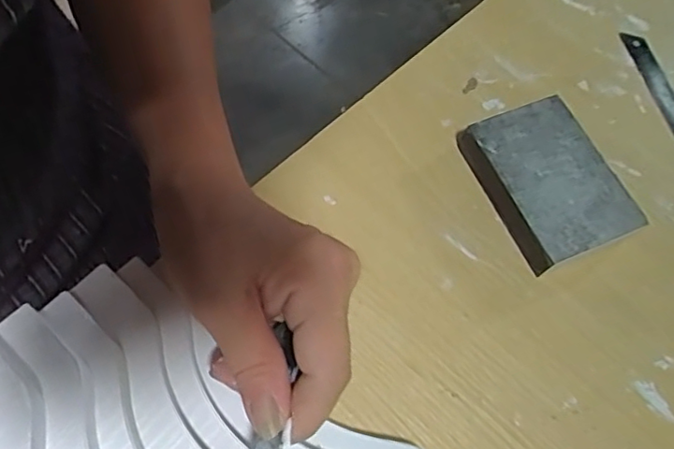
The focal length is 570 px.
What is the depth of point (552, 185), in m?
0.333
